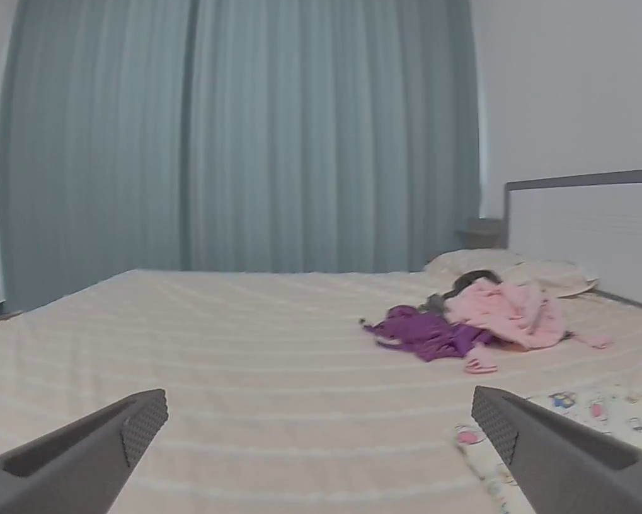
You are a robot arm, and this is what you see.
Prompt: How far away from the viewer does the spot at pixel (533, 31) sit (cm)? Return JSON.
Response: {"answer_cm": 117.1}

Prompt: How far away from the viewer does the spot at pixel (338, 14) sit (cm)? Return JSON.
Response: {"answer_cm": 163.6}

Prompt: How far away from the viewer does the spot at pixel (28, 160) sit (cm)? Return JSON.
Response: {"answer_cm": 160.1}

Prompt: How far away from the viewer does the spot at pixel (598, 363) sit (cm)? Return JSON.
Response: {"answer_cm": 55.2}

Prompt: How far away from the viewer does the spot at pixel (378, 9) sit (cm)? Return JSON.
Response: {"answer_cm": 164.6}

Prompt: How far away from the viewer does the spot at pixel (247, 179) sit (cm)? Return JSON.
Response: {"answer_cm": 173.1}

